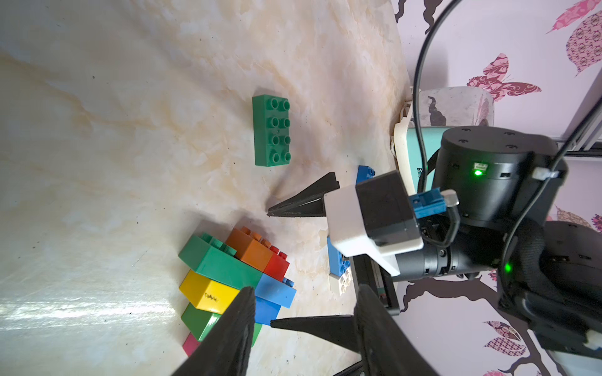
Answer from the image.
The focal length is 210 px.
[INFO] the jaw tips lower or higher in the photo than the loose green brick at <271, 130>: Lower
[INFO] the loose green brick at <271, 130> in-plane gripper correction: Left: 30 millimeters, then up: 37 millimeters
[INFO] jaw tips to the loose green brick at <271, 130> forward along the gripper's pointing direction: 137 millimeters
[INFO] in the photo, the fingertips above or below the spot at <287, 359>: Above
